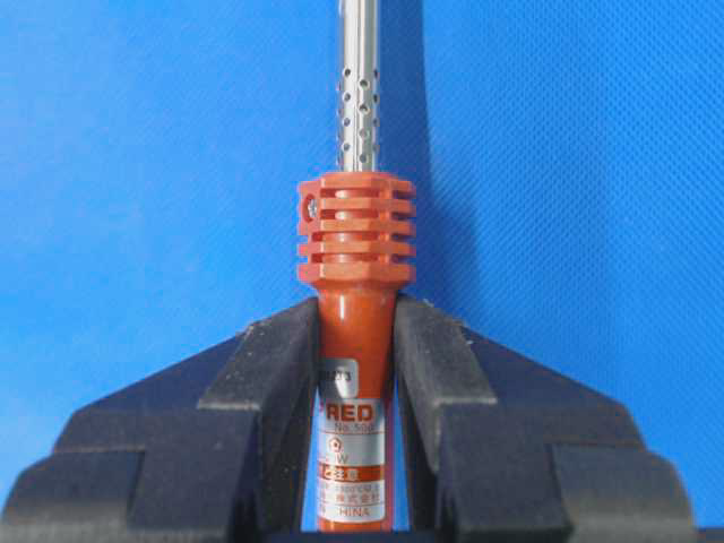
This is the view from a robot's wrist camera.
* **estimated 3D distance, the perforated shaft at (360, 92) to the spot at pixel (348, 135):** 0.009 m
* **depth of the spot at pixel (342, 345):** 0.145 m
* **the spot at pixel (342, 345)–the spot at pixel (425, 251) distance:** 0.026 m
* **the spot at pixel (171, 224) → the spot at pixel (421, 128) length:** 0.059 m
